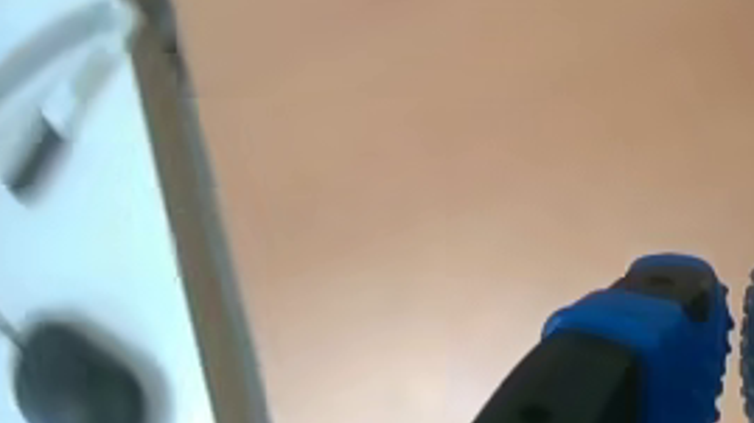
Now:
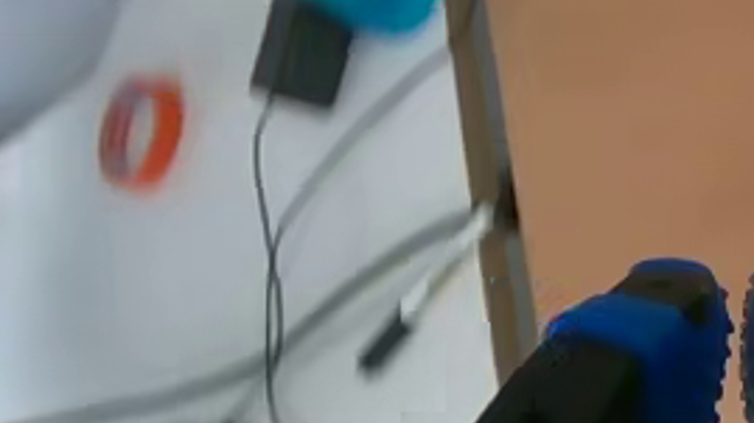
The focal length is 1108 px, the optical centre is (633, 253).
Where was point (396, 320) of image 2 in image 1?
[46, 130]
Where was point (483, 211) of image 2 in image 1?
[129, 6]
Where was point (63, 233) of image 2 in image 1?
out of view
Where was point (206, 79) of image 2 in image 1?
out of view
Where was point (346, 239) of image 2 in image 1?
out of view
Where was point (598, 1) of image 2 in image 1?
out of view
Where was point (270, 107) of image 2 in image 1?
out of view
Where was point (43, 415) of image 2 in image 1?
out of view
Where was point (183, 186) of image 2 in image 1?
out of view
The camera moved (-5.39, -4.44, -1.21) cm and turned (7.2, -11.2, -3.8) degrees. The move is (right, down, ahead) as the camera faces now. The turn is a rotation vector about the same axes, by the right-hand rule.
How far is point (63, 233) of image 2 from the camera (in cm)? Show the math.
Same point in image 1: out of view, so can't triangulate
Estimated depth ≈ 95.2 cm
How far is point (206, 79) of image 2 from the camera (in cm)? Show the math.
Same point in image 1: out of view, so can't triangulate
Estimated depth ≈ 85.3 cm
